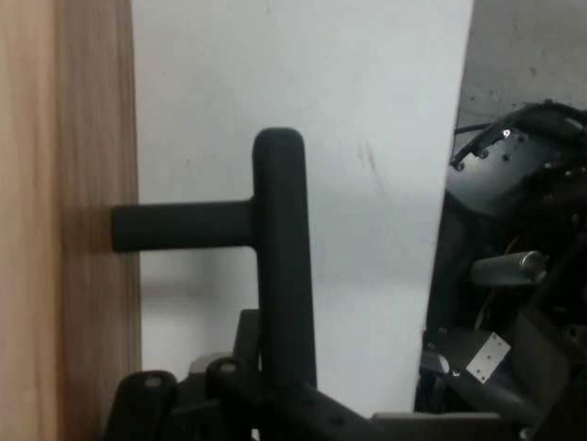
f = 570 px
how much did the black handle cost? i can't tell its price from a photo.
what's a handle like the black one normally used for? gripping to pull or move something
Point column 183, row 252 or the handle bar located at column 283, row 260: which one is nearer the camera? the handle bar located at column 283, row 260
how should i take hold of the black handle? grip it firmly around the long bar
